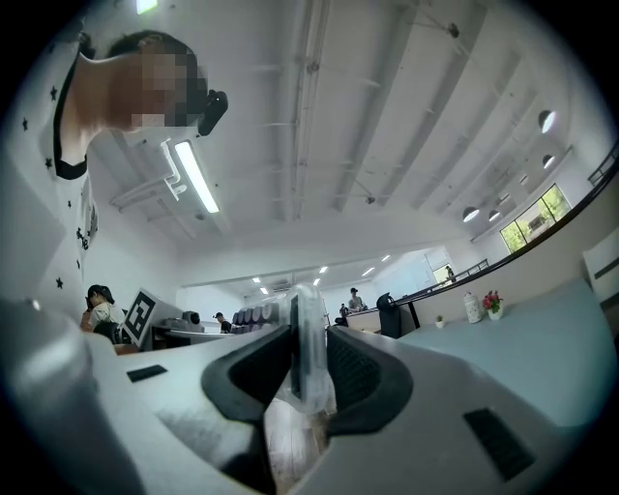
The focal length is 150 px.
> How much extra distance from the camera does point (281, 196) have compared with the calculator at (307, 337)? (Unit: m) Format: JSON
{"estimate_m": 2.66}
> how far is the calculator at (307, 337) from point (281, 196) in real life
(Unit: m) Format: JSON
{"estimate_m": 2.95}
> Tell me the distance between point (337, 221) and point (277, 246). (Unit: m) Format: JSON
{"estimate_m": 1.55}
